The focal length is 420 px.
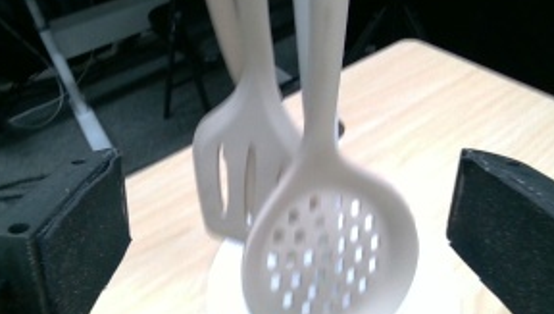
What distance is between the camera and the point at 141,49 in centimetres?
208.1

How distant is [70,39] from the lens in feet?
4.964

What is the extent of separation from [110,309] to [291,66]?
1552 mm

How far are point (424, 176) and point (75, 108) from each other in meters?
1.534

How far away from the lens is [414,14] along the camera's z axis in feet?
4.918

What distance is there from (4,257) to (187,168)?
0.435 metres

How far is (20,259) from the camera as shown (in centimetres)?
6.4

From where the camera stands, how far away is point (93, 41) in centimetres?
156.4

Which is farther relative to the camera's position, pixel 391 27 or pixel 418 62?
pixel 391 27

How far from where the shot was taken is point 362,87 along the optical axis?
1.932 ft

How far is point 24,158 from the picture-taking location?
1527 millimetres

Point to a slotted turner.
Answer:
(239, 172)

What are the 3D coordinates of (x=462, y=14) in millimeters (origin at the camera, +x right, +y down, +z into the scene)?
(628, -483, 1453)

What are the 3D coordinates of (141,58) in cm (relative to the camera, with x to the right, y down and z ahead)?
(-66.0, -47.5, 201.8)

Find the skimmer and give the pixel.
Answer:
[331, 262]

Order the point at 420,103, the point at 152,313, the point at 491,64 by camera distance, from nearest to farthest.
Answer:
the point at 152,313, the point at 420,103, the point at 491,64

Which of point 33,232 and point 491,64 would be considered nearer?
point 33,232

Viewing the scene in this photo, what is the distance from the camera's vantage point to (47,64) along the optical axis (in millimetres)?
1849

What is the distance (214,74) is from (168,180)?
56.83 inches
